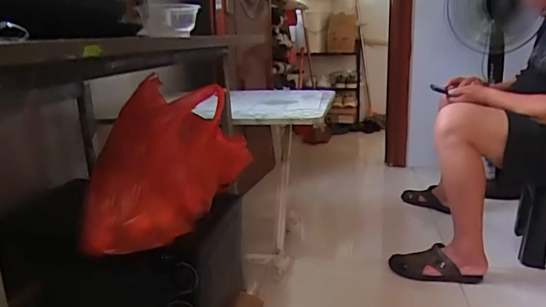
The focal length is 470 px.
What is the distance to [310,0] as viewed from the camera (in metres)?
2.575

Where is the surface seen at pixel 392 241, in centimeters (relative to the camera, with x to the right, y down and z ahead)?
(50.9, 37.6, 201.8)

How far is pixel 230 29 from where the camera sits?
78.34 inches

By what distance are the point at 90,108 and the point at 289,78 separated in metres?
1.734

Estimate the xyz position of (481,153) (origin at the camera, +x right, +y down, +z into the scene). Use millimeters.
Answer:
(595, -1, 1356)

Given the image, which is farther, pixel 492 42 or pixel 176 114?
pixel 492 42

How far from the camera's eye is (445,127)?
4.273 ft

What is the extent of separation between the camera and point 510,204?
184.3cm

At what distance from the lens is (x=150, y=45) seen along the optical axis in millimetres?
569

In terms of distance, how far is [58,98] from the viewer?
1149mm

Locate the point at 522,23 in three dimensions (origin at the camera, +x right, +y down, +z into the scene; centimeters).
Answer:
(94.2, -49.0, 178.9)

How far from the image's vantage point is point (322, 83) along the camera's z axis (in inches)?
113.34

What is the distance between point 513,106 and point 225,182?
0.833m

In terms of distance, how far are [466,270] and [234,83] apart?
1059 millimetres

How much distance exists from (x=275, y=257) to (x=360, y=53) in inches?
64.80

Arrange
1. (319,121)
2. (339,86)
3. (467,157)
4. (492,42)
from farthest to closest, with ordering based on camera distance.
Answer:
(339,86) > (492,42) > (467,157) > (319,121)

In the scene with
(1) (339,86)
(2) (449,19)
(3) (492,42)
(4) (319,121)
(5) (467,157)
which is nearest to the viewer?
(4) (319,121)

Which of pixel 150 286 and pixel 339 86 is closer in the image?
pixel 150 286

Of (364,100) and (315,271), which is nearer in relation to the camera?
(315,271)

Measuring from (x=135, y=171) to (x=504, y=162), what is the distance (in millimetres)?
1025

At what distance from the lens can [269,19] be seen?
2.256m

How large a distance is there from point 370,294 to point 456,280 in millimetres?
255

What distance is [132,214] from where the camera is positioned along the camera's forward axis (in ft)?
2.664
